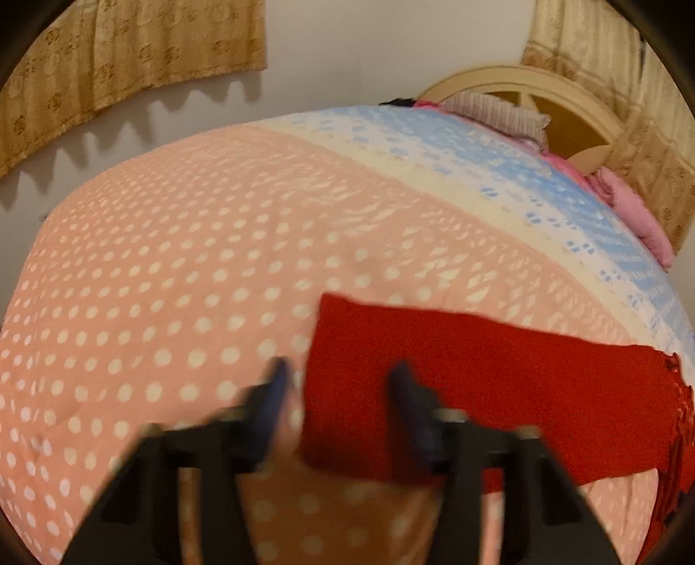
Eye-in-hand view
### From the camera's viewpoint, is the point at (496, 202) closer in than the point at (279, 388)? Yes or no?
No.

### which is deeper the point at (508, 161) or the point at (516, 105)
The point at (516, 105).

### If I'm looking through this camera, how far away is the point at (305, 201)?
20.3 cm.

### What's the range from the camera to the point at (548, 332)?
13.9 cm.

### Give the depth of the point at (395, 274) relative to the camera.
15.9 cm.

